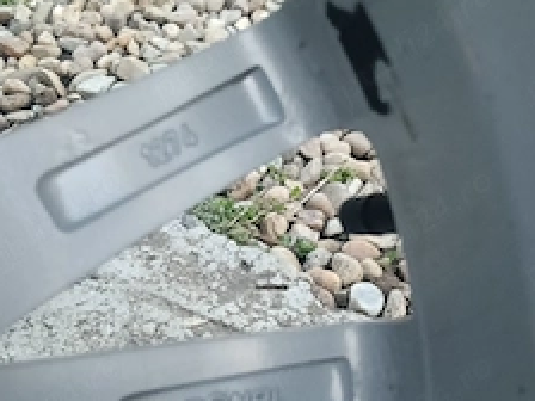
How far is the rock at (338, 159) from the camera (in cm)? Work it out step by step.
Edges: (323, 157), (349, 158)
Real size ≈ 2.6 cm
Size in pixels = √((349 − 323)² + (158 − 157)²) = 26 px
Focal length ≈ 740 px
Distance = focal length × real size / size in pixels = 740 × 2.6 / 26 = 74.0 cm
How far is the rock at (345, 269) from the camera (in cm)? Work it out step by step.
Edges: (345, 253), (345, 286)
Real size ≈ 2.5 cm
Size in pixels = 286 − 253 = 33 px
Distance = focal length × real size / size in pixels = 740 × 2.5 / 33 = 56.1 cm
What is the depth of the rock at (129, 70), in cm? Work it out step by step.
Edges: (113, 71), (150, 71)
Real size ≈ 3.3 cm
Size in pixels = 150 − 113 = 37 px
Distance = focal length × real size / size in pixels = 740 × 3.3 / 37 = 66.0 cm
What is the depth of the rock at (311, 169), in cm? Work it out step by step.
Edges: (322, 159), (301, 183)
Real size ≈ 2.5 cm
Size in pixels = √((322 − 301)² + (183 − 159)²) = 32 px
Distance = focal length × real size / size in pixels = 740 × 2.5 / 32 = 57.8 cm
